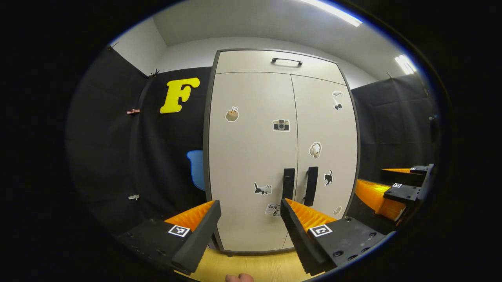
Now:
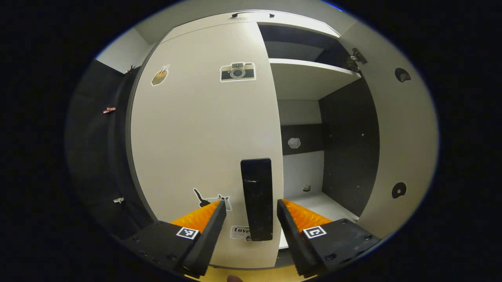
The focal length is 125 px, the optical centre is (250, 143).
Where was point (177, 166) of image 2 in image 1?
[246, 170]
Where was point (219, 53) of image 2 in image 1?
[271, 109]
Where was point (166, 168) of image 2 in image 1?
[238, 171]
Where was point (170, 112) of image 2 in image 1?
[245, 142]
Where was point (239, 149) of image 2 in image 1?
[280, 164]
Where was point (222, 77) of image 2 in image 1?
[274, 128]
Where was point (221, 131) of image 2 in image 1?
[273, 155]
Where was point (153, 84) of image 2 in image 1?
[228, 119]
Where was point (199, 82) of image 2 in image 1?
[262, 128]
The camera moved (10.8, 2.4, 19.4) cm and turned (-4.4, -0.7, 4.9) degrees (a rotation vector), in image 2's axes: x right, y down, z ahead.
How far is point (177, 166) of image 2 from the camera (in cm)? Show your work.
Same point in image 1: (246, 170)
Lens distortion: too large to triangulate
Estimated depth ≈ 15.8 cm
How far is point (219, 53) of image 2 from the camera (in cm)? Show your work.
Same point in image 1: (271, 109)
Lens distortion: too large to triangulate
Estimated depth ≈ 15.2 cm
